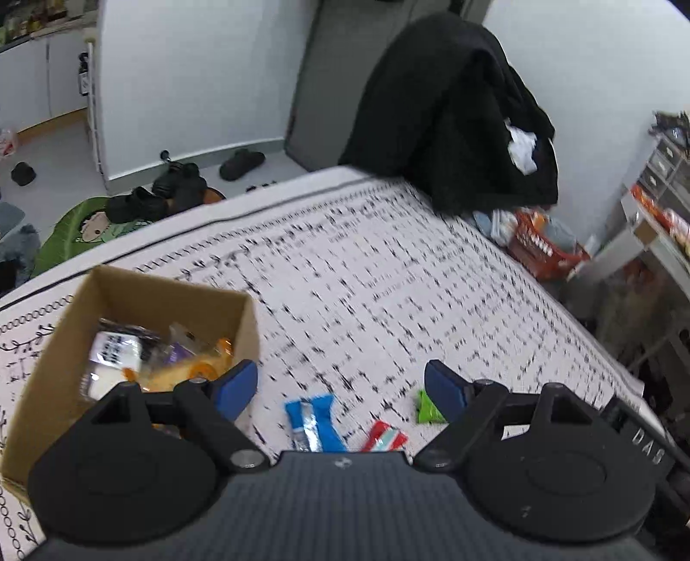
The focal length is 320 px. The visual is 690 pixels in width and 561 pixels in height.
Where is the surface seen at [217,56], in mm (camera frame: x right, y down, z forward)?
(-491, -914, 952)

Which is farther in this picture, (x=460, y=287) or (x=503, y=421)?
(x=460, y=287)

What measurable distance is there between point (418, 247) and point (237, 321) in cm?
30.1

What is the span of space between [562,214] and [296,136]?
1.253 meters

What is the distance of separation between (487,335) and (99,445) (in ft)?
1.353

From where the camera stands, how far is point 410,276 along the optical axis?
1.377ft

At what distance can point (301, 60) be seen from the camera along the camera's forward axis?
121.6 cm

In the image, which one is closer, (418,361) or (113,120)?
(418,361)

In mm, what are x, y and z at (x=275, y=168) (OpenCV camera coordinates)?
(-317, -571, 1434)

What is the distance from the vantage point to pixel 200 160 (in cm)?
125.2

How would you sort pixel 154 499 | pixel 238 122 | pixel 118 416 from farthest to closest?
pixel 238 122
pixel 118 416
pixel 154 499

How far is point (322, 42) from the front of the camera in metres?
1.110

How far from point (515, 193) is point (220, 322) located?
62.1 cm

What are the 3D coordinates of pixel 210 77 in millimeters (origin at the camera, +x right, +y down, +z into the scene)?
(-528, -847, 1003)

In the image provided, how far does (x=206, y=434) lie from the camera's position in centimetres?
6.7

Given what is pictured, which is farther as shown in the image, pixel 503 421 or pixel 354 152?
pixel 354 152

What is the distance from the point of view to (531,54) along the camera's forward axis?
61.5cm

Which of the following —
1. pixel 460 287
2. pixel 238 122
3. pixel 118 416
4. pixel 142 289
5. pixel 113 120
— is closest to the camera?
pixel 118 416

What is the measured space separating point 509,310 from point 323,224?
0.982 ft

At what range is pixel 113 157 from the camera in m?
0.945

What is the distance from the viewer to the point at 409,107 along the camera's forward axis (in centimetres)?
46.9

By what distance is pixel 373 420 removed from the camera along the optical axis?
28.0cm

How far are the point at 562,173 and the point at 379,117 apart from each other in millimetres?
595
